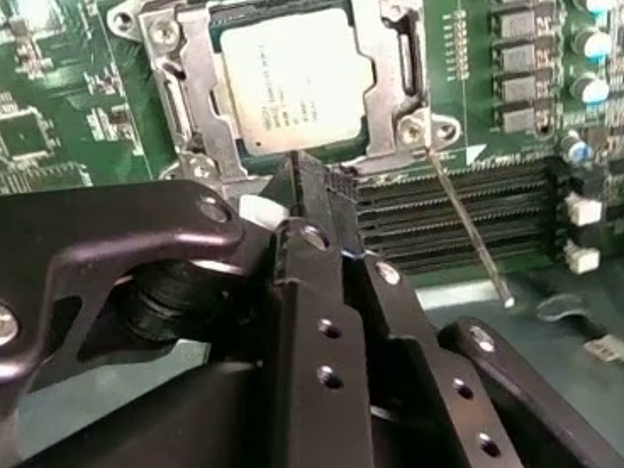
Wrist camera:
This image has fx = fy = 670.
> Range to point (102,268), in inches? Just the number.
3.6
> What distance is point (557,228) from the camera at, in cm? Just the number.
24.1
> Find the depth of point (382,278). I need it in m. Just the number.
0.125
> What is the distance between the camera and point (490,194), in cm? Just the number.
23.8
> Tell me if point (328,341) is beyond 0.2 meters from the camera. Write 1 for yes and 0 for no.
0
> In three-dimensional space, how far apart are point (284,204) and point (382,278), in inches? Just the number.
1.2
